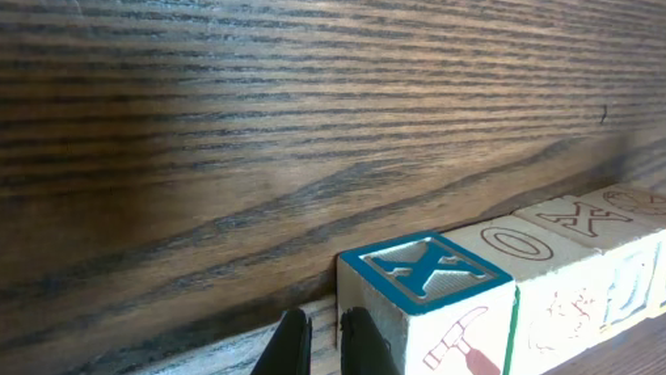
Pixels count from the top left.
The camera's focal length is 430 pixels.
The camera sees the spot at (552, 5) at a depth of 11.7 cm.
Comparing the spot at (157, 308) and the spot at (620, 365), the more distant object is the spot at (620, 365).
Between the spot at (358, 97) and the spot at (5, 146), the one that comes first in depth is the spot at (5, 146).
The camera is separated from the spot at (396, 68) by 9.9 cm.
